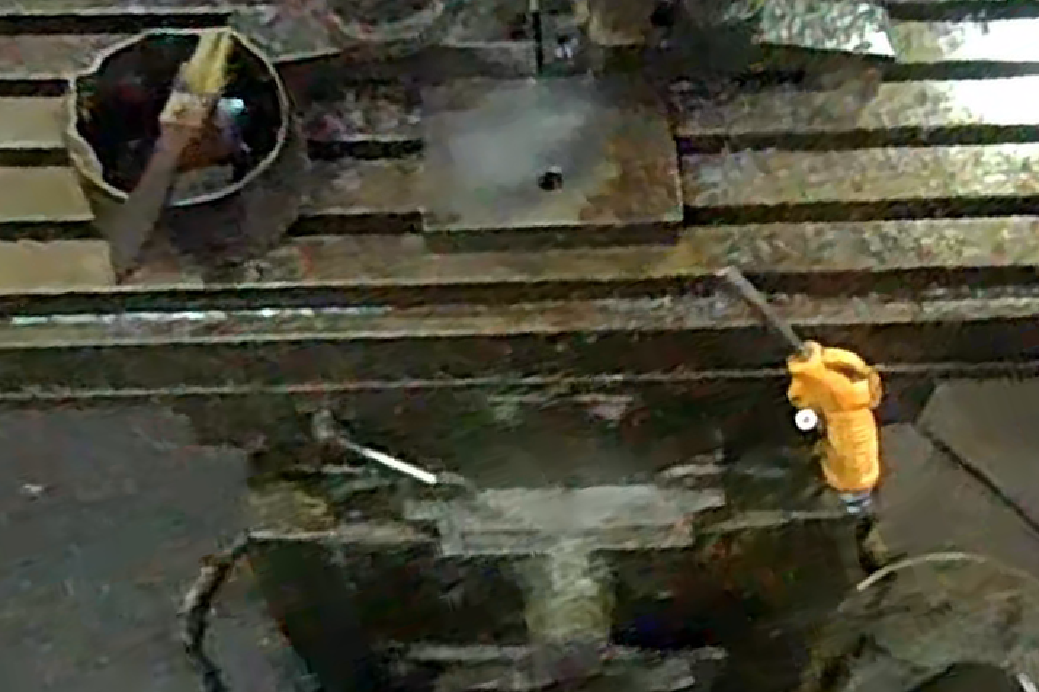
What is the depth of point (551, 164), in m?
0.591
